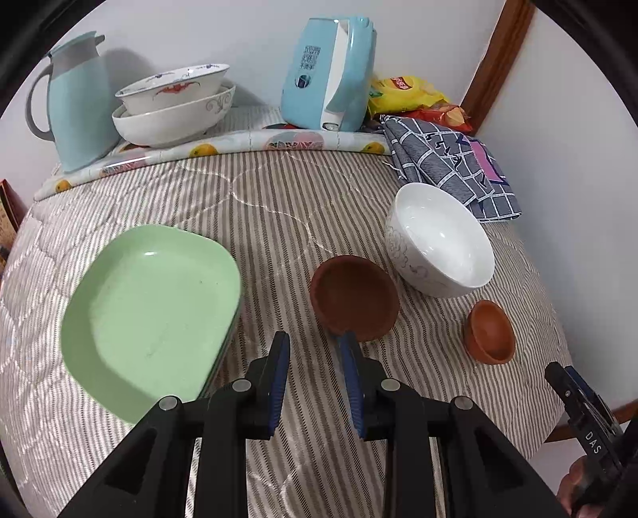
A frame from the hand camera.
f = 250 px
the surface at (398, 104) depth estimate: 0.350 m
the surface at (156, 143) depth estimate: 0.239 m
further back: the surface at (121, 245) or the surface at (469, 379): the surface at (469, 379)
